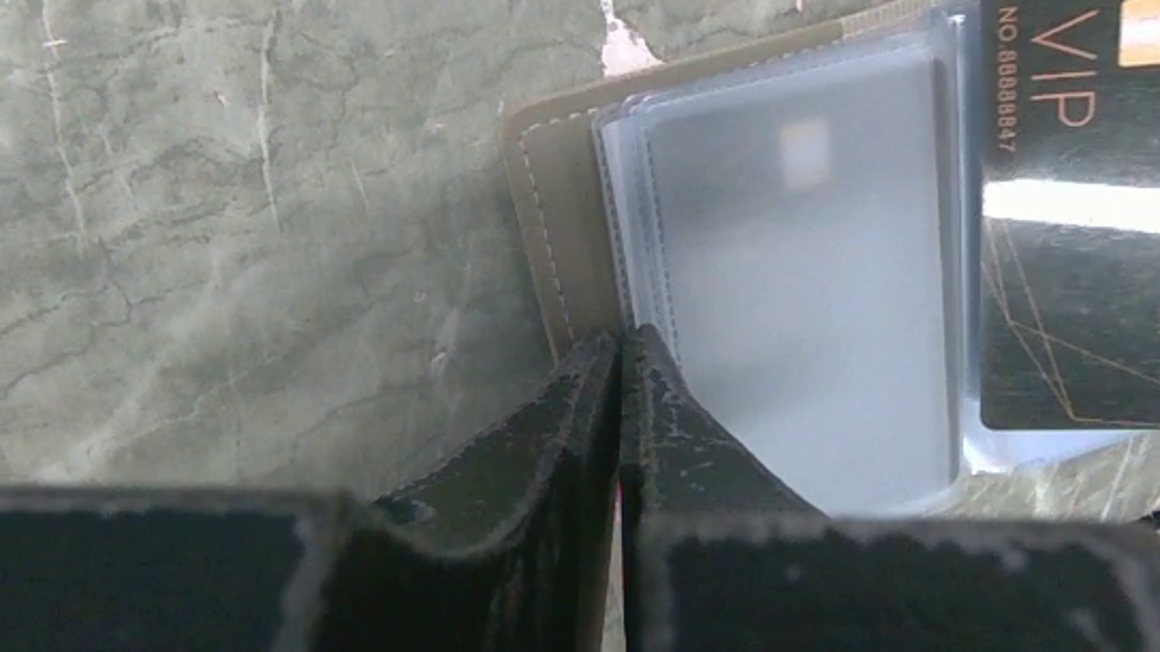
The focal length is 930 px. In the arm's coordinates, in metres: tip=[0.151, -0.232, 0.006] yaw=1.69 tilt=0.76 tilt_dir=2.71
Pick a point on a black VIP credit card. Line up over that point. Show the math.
Black VIP credit card: pixel (1158, 65)
Going straight down, the gripper lands at: (605, 330)
Error right in the image ≈ 0.084 m
Error up in the image ≈ 0.043 m
Image right, in the arm's axes = (cos(yaw), sin(yaw)) = (cos(1.69), sin(1.69)) = (-0.119, 0.993)
Image up, in the arm's axes = (-sin(yaw), cos(yaw)) = (-0.993, -0.119)
Move = error right · image right + error up · image up = 0.084 · (-0.119, 0.993) + 0.043 · (-0.993, -0.119) = (-0.053, 0.078) m
Target = tip + move = (0.151, -0.232) + (-0.053, 0.078) = (0.098, -0.154) m
Length of the move = √((-0.053)² + 0.078²) = 0.094 m
Lined up before moving (within 0.02 m)? 0.094 ≥ 0.02, so no
